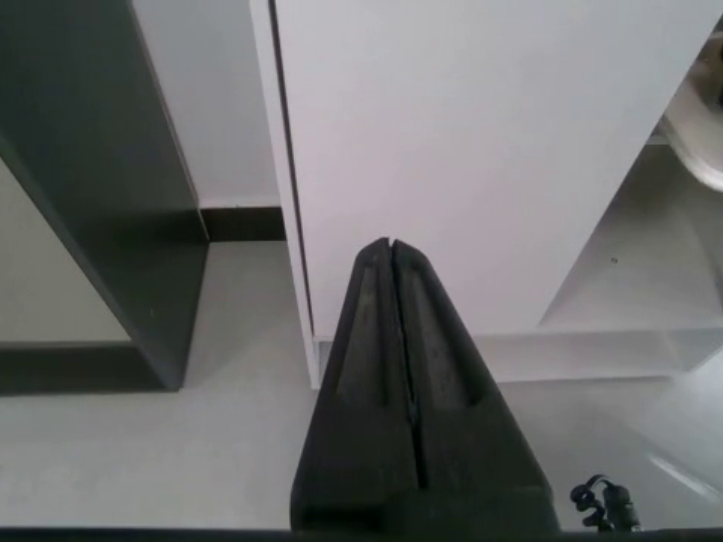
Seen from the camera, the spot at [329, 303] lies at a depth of 53.0 centimetres.
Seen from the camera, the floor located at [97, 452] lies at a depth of 64.5 centimetres.
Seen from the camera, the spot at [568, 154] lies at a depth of 38.2 centimetres.
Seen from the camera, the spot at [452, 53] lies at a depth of 31.3 centimetres.
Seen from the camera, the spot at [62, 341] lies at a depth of 56.9 centimetres.
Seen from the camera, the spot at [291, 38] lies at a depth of 30.1 centimetres.
